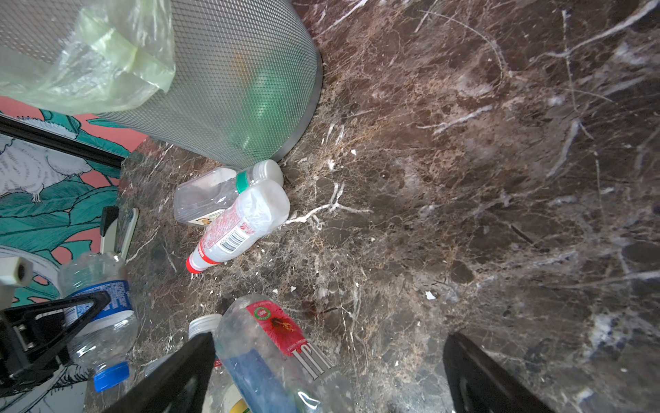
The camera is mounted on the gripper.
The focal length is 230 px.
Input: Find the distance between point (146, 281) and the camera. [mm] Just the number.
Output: 476
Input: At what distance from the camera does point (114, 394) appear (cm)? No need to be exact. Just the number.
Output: 45
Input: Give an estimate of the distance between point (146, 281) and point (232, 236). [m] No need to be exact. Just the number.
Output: 0.35
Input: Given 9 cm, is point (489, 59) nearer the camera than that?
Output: no
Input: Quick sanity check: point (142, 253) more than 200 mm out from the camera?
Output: yes
